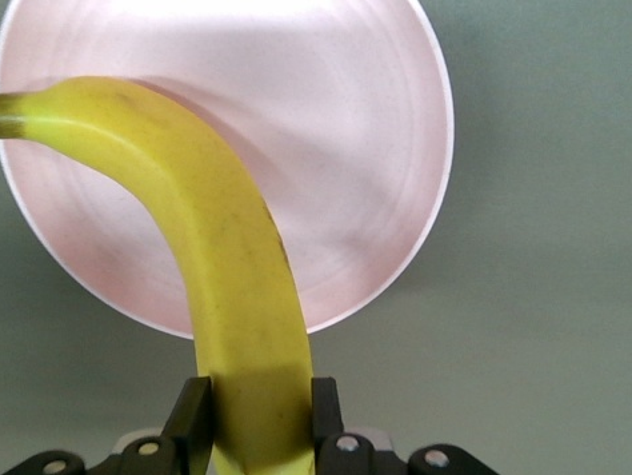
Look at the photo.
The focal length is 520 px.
From the lens, the spot at [458, 275] is about 26.1 cm away.
Measured from the camera, the spot at [490, 10] is 21.5 cm away.
In this image, the depth of the banana at [184, 262] is roughly 16.0 cm.
Straight-line distance, the pink plate at [334, 74] to the banana at [184, 262]: 10.9 cm.
